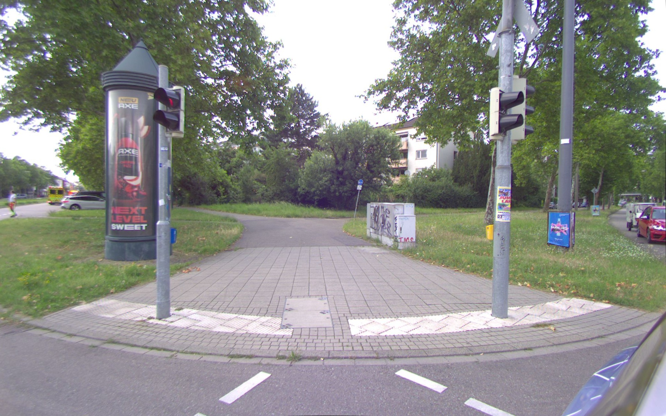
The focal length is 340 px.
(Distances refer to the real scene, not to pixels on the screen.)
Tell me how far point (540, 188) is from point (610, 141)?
40.4 meters

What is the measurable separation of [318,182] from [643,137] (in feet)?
97.2

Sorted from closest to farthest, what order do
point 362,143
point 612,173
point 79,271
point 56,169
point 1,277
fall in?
1. point 1,277
2. point 79,271
3. point 362,143
4. point 56,169
5. point 612,173

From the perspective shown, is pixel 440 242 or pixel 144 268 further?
pixel 440 242

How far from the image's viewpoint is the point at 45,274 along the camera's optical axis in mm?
6226

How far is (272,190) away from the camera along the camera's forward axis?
122 feet

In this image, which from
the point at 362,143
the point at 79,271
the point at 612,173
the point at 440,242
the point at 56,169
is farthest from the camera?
the point at 612,173

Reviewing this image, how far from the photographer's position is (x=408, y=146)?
181 feet

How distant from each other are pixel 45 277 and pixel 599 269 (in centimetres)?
1020

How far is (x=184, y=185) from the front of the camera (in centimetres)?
4304

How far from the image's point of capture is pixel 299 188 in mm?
32392

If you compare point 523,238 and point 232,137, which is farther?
point 232,137

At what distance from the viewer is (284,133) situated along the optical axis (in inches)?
1842

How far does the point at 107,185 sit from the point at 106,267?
2.40m

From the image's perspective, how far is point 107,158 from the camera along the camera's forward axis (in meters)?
8.50

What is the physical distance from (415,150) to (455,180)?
824 cm

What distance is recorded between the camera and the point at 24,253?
8.39 m

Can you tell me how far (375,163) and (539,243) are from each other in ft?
69.4

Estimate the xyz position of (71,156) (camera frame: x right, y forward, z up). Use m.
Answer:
(-22.31, 29.87, 3.99)

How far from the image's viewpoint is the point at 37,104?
51.1ft

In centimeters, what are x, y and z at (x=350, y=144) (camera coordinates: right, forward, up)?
(191, 3009, 506)

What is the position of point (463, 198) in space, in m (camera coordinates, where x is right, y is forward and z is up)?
(16.67, 42.41, 0.69)

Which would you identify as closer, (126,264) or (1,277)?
(1,277)
